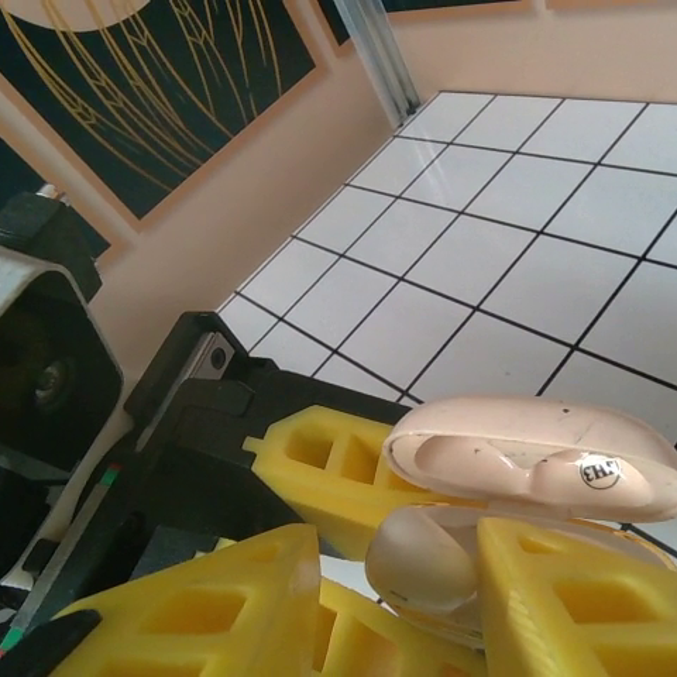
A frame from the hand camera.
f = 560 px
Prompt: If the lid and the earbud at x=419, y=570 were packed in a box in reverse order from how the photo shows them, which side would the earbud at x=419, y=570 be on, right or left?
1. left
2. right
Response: 2.

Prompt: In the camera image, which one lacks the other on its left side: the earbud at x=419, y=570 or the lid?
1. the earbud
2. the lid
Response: 1.

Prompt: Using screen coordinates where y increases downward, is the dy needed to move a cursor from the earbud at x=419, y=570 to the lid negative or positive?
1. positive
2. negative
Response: 2.

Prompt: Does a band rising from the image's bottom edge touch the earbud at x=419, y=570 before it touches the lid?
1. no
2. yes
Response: 2.

